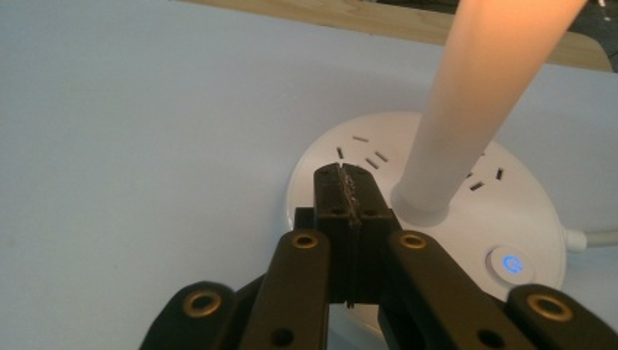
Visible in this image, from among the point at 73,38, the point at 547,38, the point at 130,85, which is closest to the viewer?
the point at 547,38

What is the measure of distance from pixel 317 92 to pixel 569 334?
7.87 inches

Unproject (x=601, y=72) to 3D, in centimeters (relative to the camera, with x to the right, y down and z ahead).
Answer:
(22.8, -8.0, 24.6)

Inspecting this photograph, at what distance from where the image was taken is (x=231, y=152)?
0.195 meters

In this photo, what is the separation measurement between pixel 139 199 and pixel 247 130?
0.075 m

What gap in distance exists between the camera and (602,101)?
22.5cm

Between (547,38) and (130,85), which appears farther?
(130,85)

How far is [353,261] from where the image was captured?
78 millimetres

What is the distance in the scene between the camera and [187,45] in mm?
261

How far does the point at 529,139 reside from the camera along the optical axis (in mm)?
204

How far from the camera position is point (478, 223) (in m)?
0.132

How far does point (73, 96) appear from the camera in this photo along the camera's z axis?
225 millimetres

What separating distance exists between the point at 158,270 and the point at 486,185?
15.9cm

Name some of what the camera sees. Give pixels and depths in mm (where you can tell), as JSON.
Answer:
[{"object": "cord", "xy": [591, 238]}, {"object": "pale stem", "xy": [474, 101], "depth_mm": 83}, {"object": "blue-lit power button", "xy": [507, 263], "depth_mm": 121}]

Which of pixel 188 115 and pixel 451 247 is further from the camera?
pixel 188 115

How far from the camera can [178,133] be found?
20.4 centimetres

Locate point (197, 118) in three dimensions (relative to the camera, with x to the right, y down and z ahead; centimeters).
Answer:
(-7.4, -3.7, 21.2)

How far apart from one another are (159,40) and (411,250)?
11.03 inches
